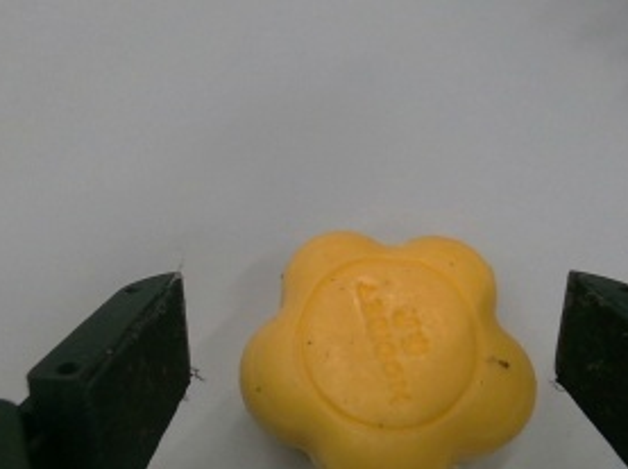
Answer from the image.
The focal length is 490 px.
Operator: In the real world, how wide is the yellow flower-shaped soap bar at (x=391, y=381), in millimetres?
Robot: roughly 60mm
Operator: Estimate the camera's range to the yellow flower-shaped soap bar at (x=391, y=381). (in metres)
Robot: roughly 0.10m
